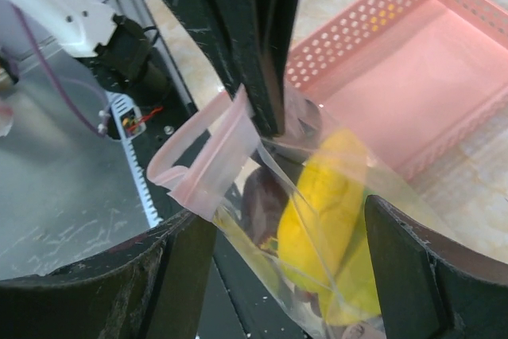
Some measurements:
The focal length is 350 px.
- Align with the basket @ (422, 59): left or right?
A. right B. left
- A. right
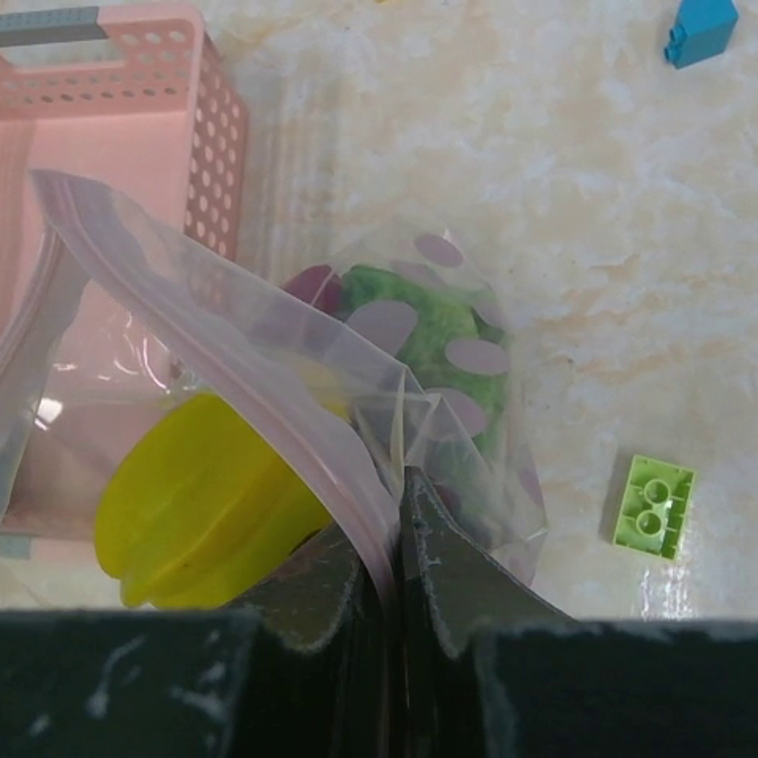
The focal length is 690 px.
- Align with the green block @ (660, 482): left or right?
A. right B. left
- A. right
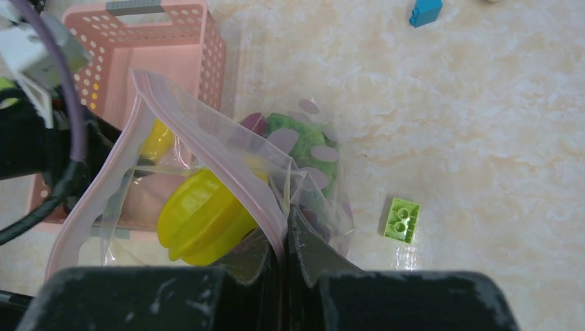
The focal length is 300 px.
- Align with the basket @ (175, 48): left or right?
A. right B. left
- B. left
